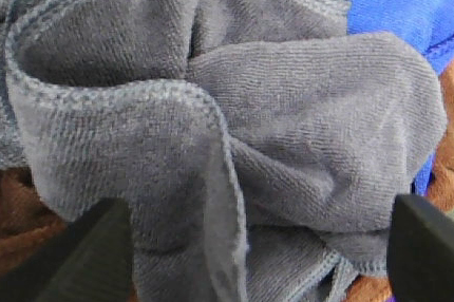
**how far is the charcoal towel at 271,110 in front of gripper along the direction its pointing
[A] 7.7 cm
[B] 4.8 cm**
[A] 7.7 cm

